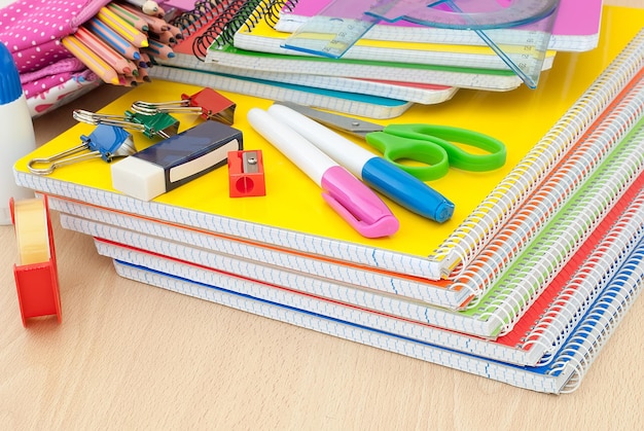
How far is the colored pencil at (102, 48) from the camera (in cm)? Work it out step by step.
Edges: (76, 31), (134, 74)
Actual span across the view ≈ 3.7 cm
Span in the image = sqrt((134 - 76)^2 + (74 - 31)^2) = 72 px
Focal length ≈ 1440 px
Depth = focal length * actual span / span in the image = 1440 * 3.7 / 72 = 74.0 cm
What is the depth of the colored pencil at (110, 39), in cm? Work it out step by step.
Edges: (89, 21), (140, 60)
Actual span across the view ≈ 3.3 cm
Span in the image = sqrt((140 - 89)^2 + (60 - 21)^2) = 64 px
Depth = focal length * actual span / span in the image = 1440 * 3.3 / 64 = 74.2 cm
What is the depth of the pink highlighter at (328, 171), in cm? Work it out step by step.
Edges: (254, 108), (391, 236)
Actual span across the view ≈ 8.6 cm
Span in the image = sqrt((391 - 254)^2 + (236 - 108)^2) = 187 px
Depth = focal length * actual span / span in the image = 1440 * 8.6 / 187 = 66.2 cm
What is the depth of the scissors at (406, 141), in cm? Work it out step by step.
Edges: (289, 107), (498, 140)
Actual span across the view ≈ 10.1 cm
Span in the image = sqrt((498 - 289)^2 + (140 - 107)^2) = 212 px
Depth = focal length * actual span / span in the image = 1440 * 10.1 / 212 = 68.6 cm
